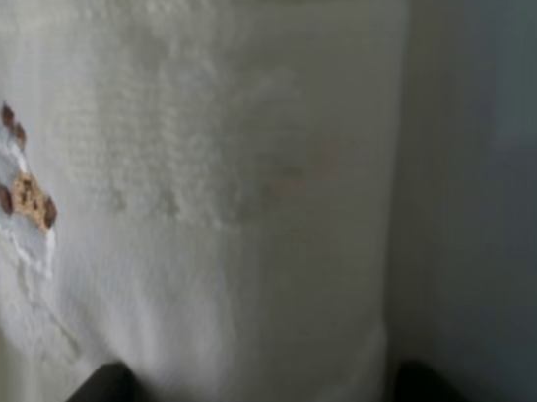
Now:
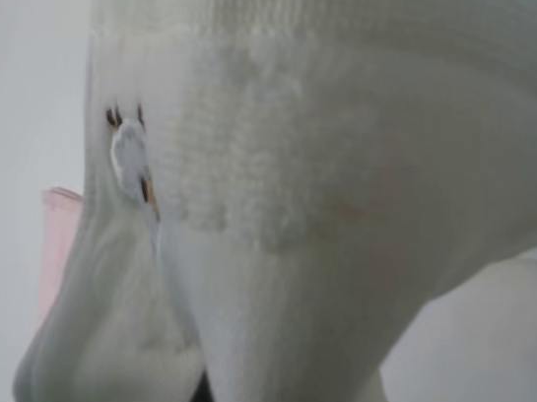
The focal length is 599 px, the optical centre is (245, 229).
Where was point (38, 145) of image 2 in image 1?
out of view
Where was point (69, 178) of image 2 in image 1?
out of view
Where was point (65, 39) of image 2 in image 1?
out of view
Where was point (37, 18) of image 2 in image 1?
out of view
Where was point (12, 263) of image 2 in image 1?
out of view
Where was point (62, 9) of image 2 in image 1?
out of view
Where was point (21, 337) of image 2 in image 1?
out of view
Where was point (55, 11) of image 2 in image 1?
out of view
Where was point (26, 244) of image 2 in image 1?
out of view
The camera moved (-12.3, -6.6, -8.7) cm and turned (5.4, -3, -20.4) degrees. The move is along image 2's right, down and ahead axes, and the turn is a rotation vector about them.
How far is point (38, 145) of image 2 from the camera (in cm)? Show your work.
In image 1: out of view, so can't triangulate
Estimated depth ≈ 52.6 cm
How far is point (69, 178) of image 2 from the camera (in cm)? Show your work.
In image 1: out of view, so can't triangulate
Estimated depth ≈ 49.0 cm
